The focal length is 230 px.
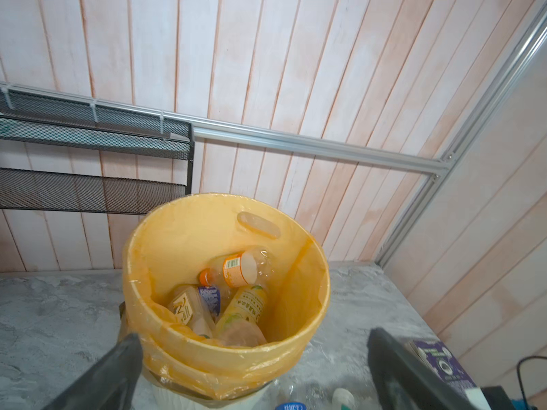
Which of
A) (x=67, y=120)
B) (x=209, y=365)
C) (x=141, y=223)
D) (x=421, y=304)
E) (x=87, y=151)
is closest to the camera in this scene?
(x=209, y=365)

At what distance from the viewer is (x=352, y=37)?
0.498 m

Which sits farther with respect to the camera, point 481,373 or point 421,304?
point 421,304

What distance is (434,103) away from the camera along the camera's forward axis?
2.092 feet

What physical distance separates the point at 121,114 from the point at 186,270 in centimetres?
28.6

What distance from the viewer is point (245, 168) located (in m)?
0.571

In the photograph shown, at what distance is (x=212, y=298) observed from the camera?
431 mm

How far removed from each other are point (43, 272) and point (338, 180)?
781 millimetres

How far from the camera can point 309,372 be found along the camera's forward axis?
19.63 inches

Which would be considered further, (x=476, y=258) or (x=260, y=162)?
(x=476, y=258)

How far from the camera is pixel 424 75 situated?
23.20 inches

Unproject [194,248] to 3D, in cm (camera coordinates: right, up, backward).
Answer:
(-15.1, -7.8, -42.2)

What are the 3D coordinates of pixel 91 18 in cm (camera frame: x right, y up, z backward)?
(-28.7, 27.5, -34.7)

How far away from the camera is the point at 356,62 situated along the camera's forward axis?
0.525m

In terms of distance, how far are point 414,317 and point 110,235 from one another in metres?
0.879

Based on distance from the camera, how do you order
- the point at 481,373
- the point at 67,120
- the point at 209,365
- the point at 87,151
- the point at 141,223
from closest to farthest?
the point at 209,365, the point at 141,223, the point at 67,120, the point at 87,151, the point at 481,373

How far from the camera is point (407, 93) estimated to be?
1.974 feet

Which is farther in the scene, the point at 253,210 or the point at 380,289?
the point at 380,289

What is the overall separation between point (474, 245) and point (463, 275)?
0.089 metres

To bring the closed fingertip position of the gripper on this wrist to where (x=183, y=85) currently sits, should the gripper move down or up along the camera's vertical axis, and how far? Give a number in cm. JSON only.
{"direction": "up", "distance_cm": 26.8}

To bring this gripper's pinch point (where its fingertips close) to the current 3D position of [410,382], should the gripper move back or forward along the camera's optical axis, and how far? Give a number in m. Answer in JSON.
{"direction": "back", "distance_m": 0.020}

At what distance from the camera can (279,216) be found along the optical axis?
411mm

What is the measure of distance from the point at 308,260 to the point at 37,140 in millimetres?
410

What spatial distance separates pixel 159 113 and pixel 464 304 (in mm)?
912

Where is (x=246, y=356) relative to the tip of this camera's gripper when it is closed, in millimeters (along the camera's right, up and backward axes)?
(-16, -76, -113)

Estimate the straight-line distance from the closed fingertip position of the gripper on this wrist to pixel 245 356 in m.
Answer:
0.136

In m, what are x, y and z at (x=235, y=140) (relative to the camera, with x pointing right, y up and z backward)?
(-0.082, 0.125, -0.477)
